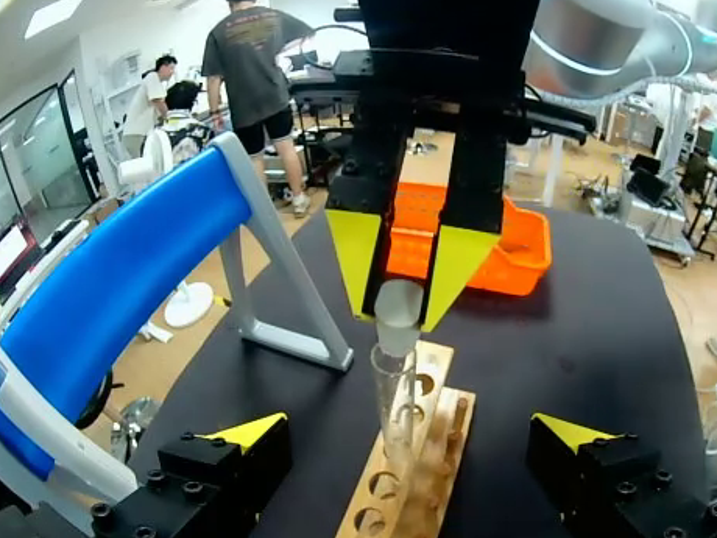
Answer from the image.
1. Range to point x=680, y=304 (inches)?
46.5 in
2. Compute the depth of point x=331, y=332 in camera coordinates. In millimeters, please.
352 mm
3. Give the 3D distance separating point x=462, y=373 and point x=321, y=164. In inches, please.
99.6 in
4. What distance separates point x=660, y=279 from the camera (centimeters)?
40.7 cm
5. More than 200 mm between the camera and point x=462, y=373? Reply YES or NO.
YES
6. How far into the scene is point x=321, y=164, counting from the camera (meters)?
2.641 m
